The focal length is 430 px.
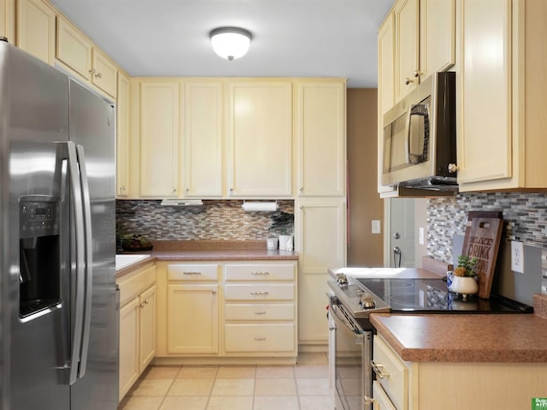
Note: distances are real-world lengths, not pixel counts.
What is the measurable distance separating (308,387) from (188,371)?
3.14 feet

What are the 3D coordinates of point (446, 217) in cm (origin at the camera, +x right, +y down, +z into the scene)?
(97, 7, 239)

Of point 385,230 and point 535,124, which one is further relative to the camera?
point 385,230

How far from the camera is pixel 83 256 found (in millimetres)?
1402

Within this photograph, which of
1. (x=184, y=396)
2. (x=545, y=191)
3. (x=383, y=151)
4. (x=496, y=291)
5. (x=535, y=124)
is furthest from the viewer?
(x=184, y=396)

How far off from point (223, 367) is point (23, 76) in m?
2.75

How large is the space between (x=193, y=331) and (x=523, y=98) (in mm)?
2835

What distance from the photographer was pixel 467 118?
1.45 metres

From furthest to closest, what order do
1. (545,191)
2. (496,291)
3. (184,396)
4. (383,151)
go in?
(184,396), (383,151), (496,291), (545,191)

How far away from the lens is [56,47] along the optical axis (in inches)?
90.9

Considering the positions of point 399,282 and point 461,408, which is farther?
point 399,282

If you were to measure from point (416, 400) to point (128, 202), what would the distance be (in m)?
3.25

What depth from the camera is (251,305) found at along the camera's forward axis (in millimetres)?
3362

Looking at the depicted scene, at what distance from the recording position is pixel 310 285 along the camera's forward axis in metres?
3.57

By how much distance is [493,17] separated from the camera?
1296 mm

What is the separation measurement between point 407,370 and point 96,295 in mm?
1130

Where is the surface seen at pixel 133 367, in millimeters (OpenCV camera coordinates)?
(-920, 1065, 2784)

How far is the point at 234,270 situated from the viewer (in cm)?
335

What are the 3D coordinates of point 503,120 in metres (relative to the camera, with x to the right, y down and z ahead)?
(0.67, -0.25, 1.24)

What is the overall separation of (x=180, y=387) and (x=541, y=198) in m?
2.52

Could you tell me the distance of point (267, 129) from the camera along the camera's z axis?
11.8 feet

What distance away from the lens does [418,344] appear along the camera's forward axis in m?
1.23

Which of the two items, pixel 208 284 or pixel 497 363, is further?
pixel 208 284
